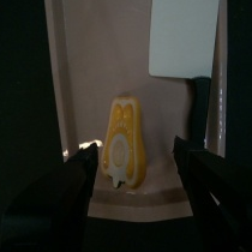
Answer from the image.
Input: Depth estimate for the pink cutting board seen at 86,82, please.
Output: Approx. 200 millimeters.
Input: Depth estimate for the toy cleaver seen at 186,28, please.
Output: Approx. 173 millimeters.
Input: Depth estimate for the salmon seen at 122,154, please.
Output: Approx. 175 millimeters.
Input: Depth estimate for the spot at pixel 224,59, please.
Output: Approx. 168 millimeters.
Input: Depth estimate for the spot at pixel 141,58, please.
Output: Approx. 188 millimeters.
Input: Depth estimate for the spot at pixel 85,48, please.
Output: Approx. 197 millimeters.
